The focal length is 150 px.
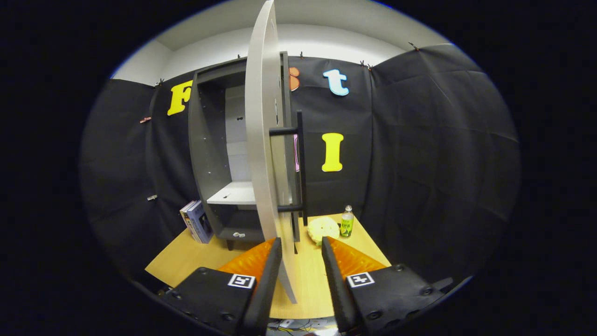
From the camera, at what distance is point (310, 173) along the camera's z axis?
1.034 meters

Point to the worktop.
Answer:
[186, 261]

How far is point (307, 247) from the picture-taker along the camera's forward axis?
0.615 m

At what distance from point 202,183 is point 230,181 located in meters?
0.256

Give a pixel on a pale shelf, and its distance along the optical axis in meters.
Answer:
(232, 193), 0.583 meters

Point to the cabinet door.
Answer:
[260,140]

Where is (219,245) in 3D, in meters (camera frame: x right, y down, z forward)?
(-0.419, 0.415, 0.612)

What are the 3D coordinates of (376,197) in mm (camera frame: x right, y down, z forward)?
(570, 207, 1064)

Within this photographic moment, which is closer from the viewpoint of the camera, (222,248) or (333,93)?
(222,248)

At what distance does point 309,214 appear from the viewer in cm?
111.6

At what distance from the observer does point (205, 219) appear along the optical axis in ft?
2.161

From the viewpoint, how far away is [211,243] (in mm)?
619

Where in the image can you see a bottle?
(346,222)

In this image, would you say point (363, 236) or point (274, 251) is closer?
point (274, 251)

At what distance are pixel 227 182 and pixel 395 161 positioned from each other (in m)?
1.007

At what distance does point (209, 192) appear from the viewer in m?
0.533

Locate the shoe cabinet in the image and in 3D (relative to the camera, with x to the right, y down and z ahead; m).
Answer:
[205,158], at (-0.384, -0.069, 0.519)

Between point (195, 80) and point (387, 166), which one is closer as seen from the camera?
point (195, 80)

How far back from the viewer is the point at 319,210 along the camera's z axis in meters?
1.119

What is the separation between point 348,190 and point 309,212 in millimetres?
342

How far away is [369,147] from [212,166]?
1008 millimetres

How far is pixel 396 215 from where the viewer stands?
84.6 centimetres
